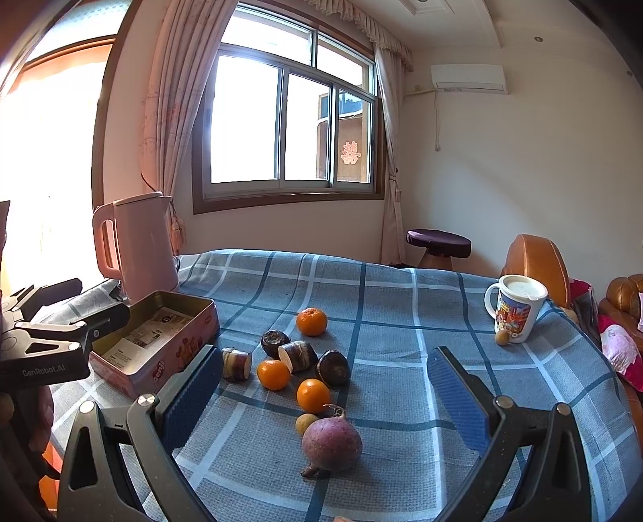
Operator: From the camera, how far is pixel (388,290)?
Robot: Close to 46.9cm.
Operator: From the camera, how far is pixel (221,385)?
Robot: Close to 26.0cm.
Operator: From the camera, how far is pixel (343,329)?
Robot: Close to 39.1cm.
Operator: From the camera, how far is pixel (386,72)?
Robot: Close to 169.9cm.
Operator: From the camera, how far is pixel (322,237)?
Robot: Close to 190.3cm.
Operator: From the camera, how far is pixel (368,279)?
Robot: Close to 48.9cm.
